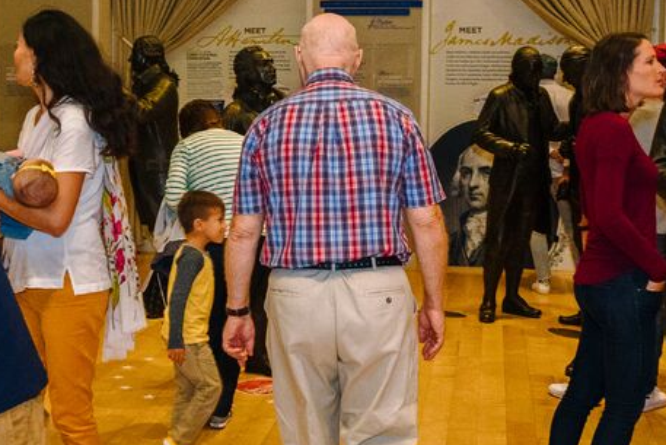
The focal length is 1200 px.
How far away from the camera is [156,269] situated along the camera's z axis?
5.24 m

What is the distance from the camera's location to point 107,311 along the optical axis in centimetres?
343

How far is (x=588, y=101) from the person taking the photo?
3544mm

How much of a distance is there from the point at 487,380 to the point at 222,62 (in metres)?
4.46

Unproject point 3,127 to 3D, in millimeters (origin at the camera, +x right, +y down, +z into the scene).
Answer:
(-2682, -772, 9538)

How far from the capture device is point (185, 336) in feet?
14.2

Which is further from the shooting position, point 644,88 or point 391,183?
point 644,88

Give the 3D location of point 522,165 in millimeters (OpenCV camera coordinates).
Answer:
(1074, -329, 7063)

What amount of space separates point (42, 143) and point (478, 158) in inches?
248

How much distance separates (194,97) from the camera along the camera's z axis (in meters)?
9.60

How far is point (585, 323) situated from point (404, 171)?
38.5 inches

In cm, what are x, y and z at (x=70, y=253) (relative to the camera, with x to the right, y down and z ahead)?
(-69, 8, 311)

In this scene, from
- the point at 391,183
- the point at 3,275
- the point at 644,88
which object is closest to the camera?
the point at 3,275

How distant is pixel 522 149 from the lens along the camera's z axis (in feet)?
22.9

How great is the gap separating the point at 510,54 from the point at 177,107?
104 inches

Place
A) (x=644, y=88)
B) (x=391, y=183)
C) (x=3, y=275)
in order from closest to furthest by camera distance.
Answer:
(x=3, y=275), (x=391, y=183), (x=644, y=88)

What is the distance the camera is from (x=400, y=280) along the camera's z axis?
117 inches

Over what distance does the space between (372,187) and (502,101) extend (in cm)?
430

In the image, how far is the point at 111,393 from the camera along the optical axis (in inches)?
212

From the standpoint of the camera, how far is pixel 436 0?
913cm

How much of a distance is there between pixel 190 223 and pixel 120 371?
1636mm
